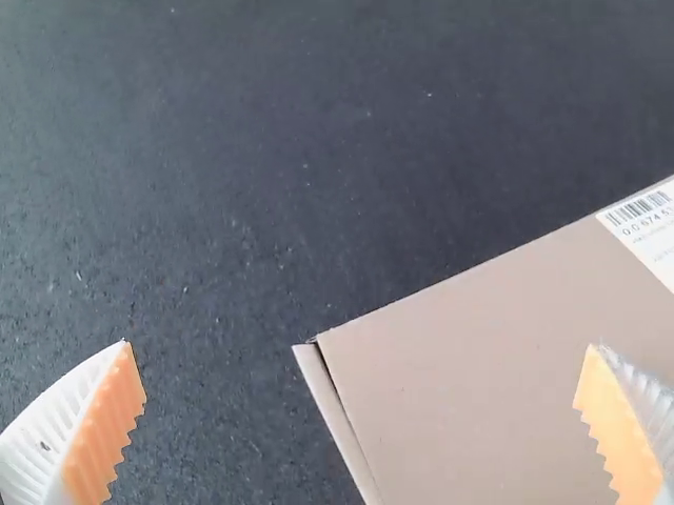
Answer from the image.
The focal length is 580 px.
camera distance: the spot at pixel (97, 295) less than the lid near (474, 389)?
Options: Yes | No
No
